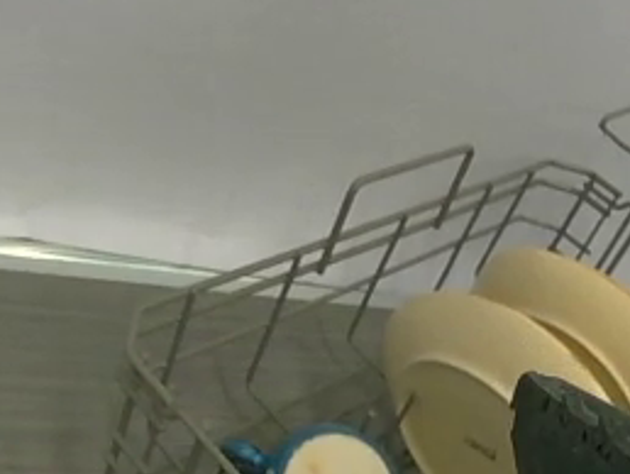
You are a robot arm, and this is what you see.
Tell me the distance from the viewpoint to the spot at pixel (150,62). Use cm.
68.8 cm

Tell me the distance from the viewpoint to the spot at pixel (550,108). Use cm.
79.6 cm

Tell me the distance from the viewpoint to the spot at pixel (494,313). Use cm.
53.4 cm

Tell me the distance from the viewpoint to the spot at pixel (316,116). Use cm.
75.0 cm

Tell me the distance from the viewpoint to the spot at pixel (25,42). Use cm.
65.6 cm

Tell me the distance from the viewpoint to the spot at pixel (557,240). Use cm.
86.6 cm

